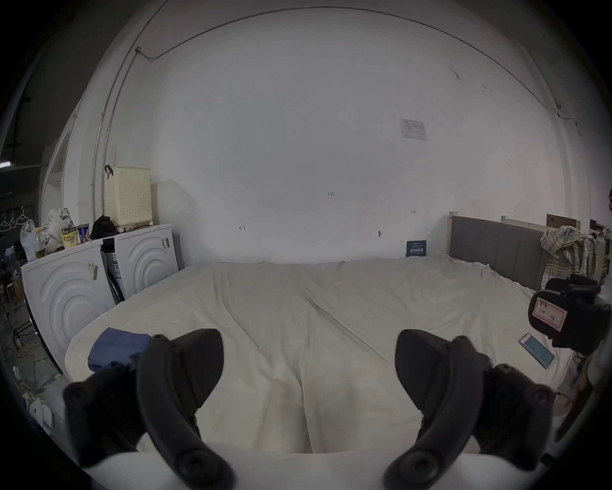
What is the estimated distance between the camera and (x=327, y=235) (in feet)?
4.052

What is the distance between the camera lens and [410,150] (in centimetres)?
106.9

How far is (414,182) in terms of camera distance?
1116mm

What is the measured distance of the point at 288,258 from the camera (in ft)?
4.207

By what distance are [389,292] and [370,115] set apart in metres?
1.181

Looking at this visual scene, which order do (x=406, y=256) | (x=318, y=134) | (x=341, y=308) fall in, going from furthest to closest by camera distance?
(x=406, y=256), (x=318, y=134), (x=341, y=308)

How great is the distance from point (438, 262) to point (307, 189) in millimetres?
991

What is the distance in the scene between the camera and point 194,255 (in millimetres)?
1344

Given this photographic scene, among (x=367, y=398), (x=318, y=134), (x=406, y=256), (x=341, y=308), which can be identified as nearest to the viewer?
(x=367, y=398)

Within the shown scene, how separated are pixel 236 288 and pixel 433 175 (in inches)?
59.40

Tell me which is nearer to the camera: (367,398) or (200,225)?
(367,398)

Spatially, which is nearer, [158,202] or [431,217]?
[431,217]

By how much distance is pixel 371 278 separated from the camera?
2.835ft

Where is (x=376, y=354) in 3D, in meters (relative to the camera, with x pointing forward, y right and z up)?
(0.397, 0.183, -0.284)

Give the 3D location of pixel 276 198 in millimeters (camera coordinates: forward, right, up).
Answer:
(1209, -202, 324)

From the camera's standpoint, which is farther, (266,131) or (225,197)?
(225,197)

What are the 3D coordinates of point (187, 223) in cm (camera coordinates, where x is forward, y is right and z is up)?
(129.3, -97.9, 18.0)

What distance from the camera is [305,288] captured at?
806mm

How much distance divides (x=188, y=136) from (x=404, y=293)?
1.847 m

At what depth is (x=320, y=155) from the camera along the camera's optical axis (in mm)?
1130

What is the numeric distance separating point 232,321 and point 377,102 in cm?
159.2

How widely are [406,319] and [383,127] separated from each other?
4.060ft

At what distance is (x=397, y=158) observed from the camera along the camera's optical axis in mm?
1091
